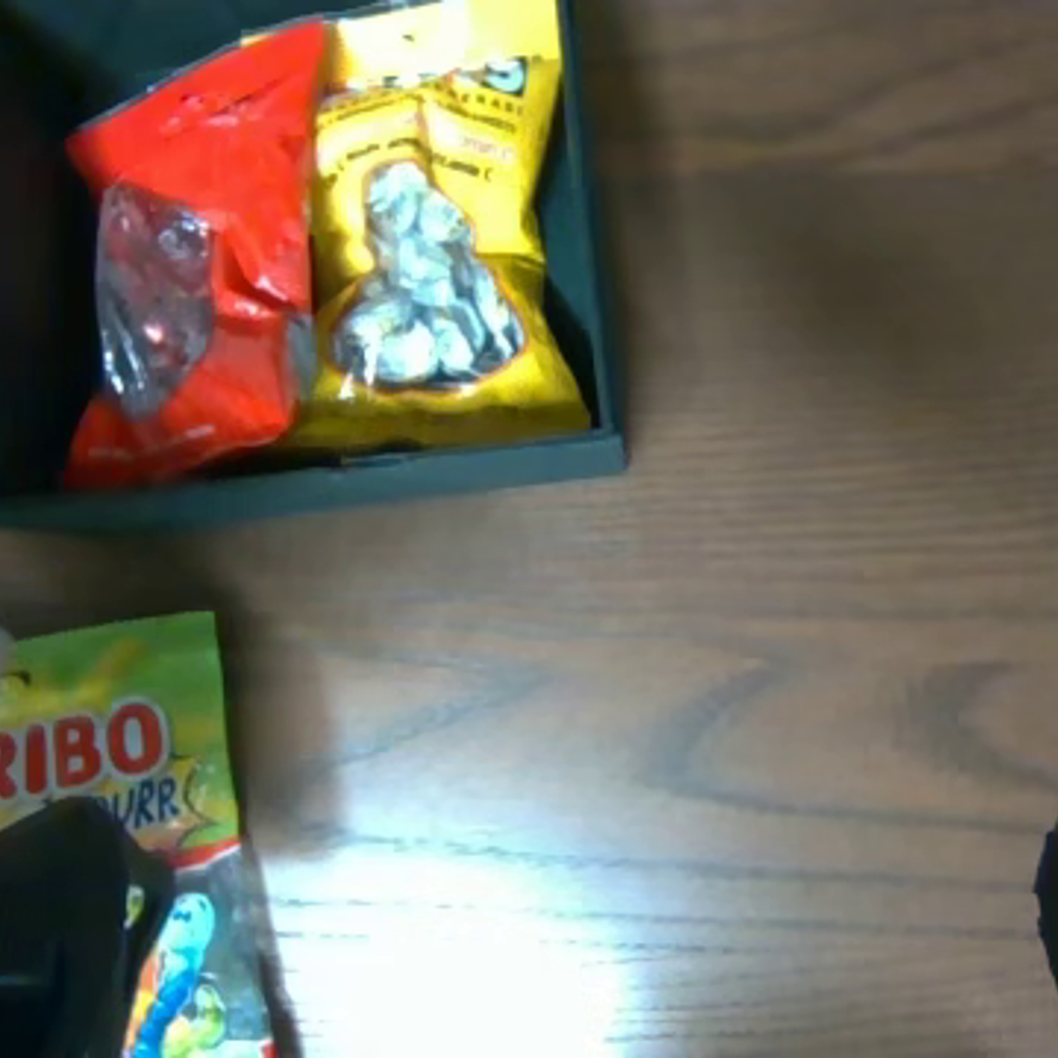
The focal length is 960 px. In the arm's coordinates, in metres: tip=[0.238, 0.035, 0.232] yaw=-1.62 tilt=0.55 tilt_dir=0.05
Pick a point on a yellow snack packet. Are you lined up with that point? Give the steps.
Yellow snack packet: pixel (442, 362)
Going straight down, the gripper lands at: (619, 707)
Gap right in the picture: about -0.056 m
Gap up in the picture: about 0.112 m
Picture right, in the arm's axes = (cos(yaw), sin(yaw)) = (cos(-1.62), sin(-1.62)) = (-0.049, -0.999)
Picture up, in the arm's axes = (-sin(yaw), cos(yaw)) = (0.999, -0.049)
Move = gap right * picture right + gap up * picture up = -0.056 * (-0.049, -0.999) + 0.112 * (0.999, -0.049) = (0.115, 0.050) m
New position = tip + move = (0.238, 0.035) + (0.115, 0.050) = (0.353, 0.085) m
Length of the move = sqrt(0.115^2 + 0.050^2) = 0.125 m
Lined up (within 0.02 m)? 0.125 >= 0.02, so no
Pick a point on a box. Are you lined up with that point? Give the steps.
Box: pixel (48, 60)
Going straight down, the gripper lands at: (619, 707)
Gap right in the picture: about -0.204 m
Gap up in the picture: about 0.230 m
Picture right, in the arm's axes = (cos(yaw), sin(yaw)) = (cos(-1.62), sin(-1.62)) = (-0.049, -0.999)
Picture up, in the arm's axes = (-sin(yaw), cos(yaw)) = (0.999, -0.049)
Move = gap right * picture right + gap up * picture up = -0.204 * (-0.049, -0.999) + 0.230 * (0.999, -0.049) = (0.240, 0.193) m
New position = tip + move = (0.238, 0.035) + (0.240, 0.193) = (0.478, 0.228) m
Length of the move = sqrt(0.240^2 + 0.193^2) = 0.308 m
Lined up (within 0.02 m)? 0.308 >= 0.02, so no
